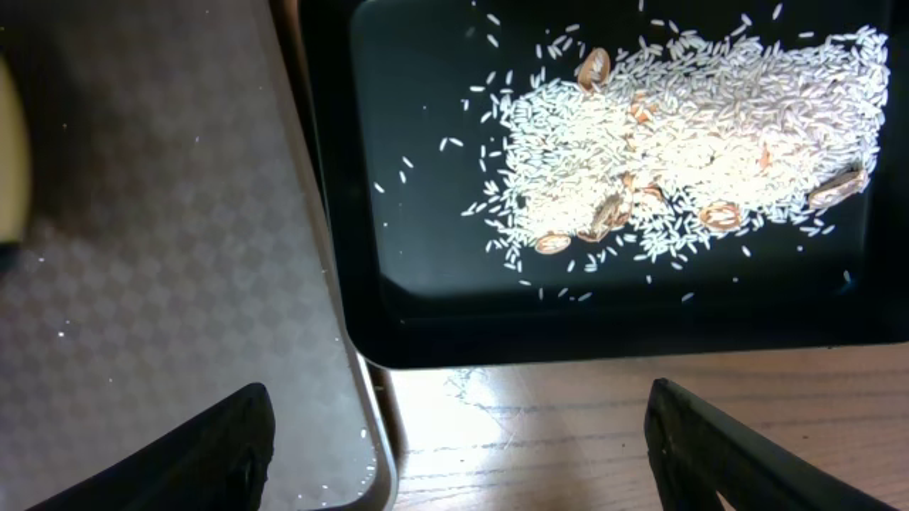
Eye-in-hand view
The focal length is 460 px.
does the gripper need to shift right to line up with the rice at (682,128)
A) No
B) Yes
B
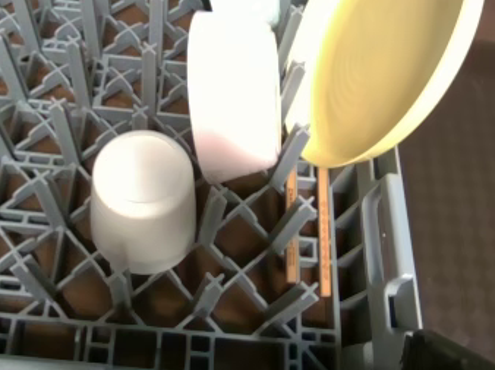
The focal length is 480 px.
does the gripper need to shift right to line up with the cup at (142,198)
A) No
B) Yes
A
